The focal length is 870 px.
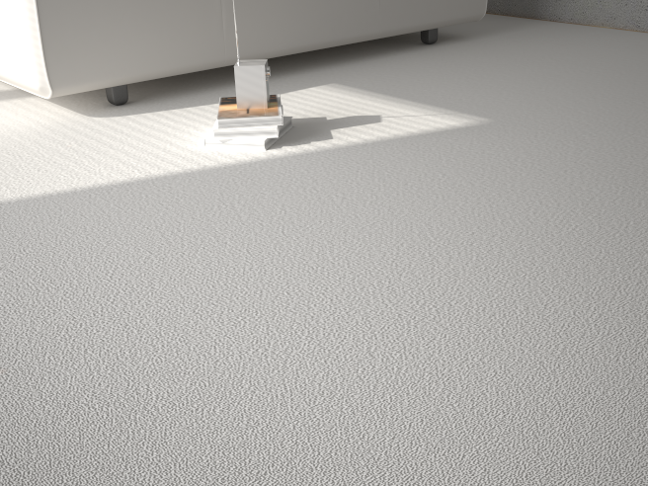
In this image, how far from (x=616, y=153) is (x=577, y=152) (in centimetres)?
11

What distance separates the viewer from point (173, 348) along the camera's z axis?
4.86ft

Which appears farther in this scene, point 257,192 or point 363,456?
point 257,192

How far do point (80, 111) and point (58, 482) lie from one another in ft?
6.83

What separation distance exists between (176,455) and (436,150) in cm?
145

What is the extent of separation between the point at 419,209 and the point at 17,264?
882mm

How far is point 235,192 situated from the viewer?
2192 mm

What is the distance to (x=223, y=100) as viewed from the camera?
8.84ft

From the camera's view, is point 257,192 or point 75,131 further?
point 75,131

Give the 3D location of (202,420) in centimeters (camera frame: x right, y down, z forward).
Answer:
(-18, 25, 128)

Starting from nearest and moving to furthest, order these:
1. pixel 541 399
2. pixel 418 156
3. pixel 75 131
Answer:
pixel 541 399 → pixel 418 156 → pixel 75 131

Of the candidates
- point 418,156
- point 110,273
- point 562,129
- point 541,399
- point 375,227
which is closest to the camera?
point 541,399

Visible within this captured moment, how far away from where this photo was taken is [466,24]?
4.48 m

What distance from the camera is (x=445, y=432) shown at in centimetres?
123

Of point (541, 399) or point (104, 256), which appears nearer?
point (541, 399)

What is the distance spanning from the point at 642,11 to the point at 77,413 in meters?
3.59

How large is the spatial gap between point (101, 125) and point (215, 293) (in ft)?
4.51

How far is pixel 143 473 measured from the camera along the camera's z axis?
118 centimetres

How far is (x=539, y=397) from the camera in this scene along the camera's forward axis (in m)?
1.29

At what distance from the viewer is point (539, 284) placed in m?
1.63

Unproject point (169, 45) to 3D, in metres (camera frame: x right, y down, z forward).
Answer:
(-0.54, -0.69, 3.04)

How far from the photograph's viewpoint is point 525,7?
4595mm

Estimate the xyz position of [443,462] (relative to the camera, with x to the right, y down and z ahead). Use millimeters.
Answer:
(158, 289, 1164)
